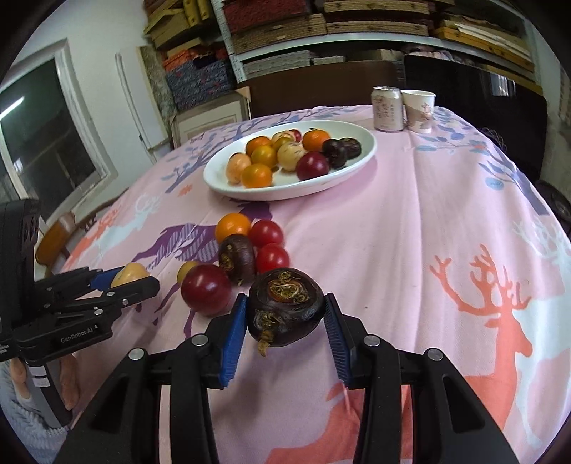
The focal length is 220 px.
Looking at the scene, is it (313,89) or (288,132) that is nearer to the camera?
(288,132)

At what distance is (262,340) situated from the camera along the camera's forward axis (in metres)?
0.103

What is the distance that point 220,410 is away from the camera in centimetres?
11.0

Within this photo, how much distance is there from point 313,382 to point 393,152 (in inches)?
12.82

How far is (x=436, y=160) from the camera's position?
0.250 m

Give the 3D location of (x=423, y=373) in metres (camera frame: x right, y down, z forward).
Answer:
(0.049, 0.047, 0.057)

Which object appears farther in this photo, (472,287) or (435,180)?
(435,180)

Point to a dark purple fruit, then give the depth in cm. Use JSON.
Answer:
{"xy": [286, 311], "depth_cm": 10.5}

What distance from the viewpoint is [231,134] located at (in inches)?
21.51

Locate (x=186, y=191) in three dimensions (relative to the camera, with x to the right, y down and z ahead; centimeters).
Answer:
(-17.6, -9.2, 35.2)

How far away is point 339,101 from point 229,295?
3.808ft

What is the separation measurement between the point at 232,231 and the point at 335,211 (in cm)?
10.6

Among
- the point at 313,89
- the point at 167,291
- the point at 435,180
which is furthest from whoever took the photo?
the point at 313,89

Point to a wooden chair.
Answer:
(54,239)

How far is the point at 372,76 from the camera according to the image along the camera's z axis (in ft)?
2.645

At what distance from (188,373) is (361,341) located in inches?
2.50

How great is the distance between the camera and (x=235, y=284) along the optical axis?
0.178m

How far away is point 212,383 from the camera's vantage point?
0.060 metres

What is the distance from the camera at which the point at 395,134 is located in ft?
1.136
